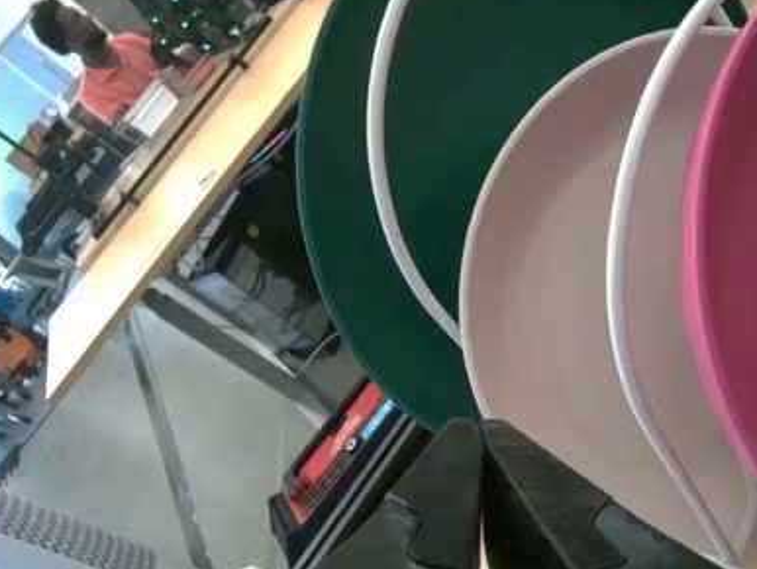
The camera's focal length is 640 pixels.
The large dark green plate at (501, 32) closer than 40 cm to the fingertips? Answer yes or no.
Yes.
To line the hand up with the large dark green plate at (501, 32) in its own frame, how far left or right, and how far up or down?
Right: 1.9 cm / up: 8.0 cm.
